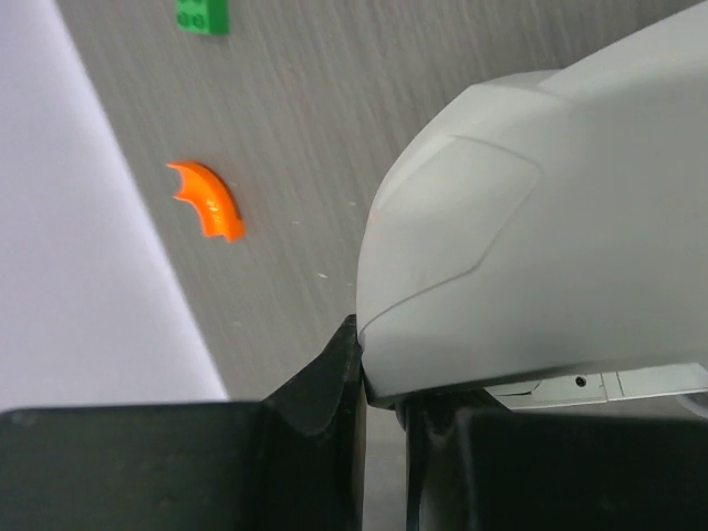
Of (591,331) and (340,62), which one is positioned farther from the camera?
(340,62)

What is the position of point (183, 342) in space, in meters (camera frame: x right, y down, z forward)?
(-0.194, 0.088, 0.561)

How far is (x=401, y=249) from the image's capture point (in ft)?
0.331

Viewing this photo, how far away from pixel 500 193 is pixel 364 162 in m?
0.261

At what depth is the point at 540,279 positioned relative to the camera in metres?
0.075

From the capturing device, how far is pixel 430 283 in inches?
3.58

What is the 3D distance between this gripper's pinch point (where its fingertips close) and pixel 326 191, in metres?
0.232

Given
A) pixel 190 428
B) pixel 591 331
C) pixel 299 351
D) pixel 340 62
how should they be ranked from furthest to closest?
pixel 299 351 > pixel 340 62 > pixel 591 331 > pixel 190 428

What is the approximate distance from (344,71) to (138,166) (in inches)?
10.79

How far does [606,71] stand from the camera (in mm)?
79

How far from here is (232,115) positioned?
0.392 meters

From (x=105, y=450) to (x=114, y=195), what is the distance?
0.547 metres

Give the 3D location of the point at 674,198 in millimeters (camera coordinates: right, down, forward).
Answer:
(46, -10, 65)

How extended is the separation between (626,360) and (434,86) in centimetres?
25.1

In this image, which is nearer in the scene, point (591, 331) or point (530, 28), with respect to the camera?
point (591, 331)

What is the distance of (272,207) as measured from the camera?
0.407m

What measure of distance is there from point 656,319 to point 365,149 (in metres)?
0.283

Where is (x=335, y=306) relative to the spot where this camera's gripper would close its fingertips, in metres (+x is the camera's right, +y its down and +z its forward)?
(-0.024, 0.017, 0.260)

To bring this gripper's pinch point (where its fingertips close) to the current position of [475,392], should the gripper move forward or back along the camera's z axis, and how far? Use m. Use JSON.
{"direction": "back", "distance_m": 0.064}

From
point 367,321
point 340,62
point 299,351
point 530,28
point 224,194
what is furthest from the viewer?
point 299,351

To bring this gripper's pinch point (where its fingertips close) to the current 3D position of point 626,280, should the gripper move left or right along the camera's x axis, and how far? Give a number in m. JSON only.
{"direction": "right", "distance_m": 0.031}

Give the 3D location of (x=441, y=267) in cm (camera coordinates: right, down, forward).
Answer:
(1.7, 0.0, 9.0)

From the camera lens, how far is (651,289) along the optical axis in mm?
67

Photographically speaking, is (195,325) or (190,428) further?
(195,325)

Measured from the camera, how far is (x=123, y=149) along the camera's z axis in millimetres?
498

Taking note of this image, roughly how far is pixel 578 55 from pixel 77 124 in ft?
1.550

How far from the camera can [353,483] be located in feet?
0.312
